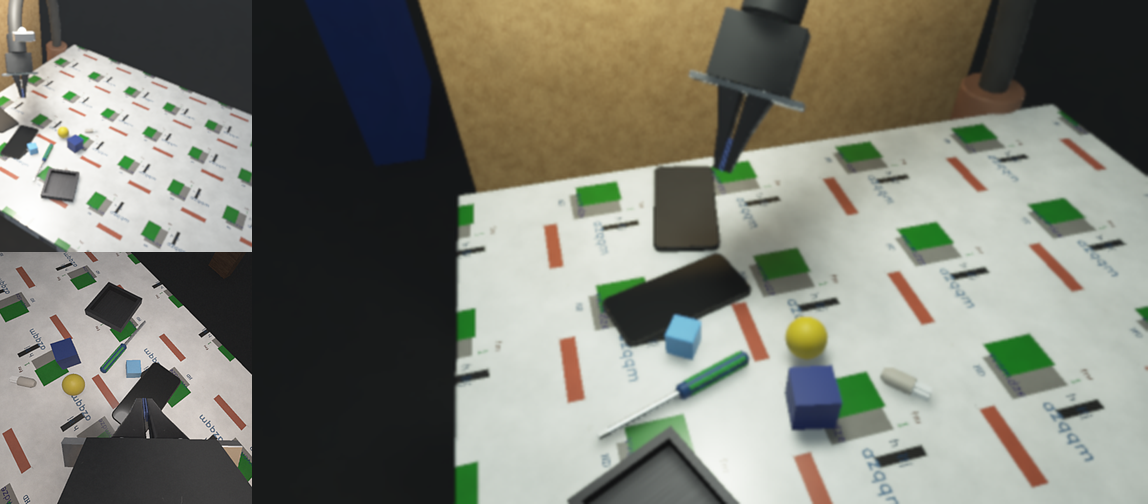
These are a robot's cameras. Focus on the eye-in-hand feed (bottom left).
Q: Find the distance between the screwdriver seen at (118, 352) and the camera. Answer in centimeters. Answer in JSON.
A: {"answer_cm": 33.4}
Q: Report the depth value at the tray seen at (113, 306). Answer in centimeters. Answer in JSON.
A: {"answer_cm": 38.9}
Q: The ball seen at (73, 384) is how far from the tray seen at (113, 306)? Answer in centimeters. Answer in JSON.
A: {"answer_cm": 21.5}
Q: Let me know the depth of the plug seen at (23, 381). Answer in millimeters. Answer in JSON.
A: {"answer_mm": 306}
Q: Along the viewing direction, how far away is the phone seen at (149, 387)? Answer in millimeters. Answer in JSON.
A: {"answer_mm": 320}
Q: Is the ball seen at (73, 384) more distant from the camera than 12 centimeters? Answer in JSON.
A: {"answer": true}
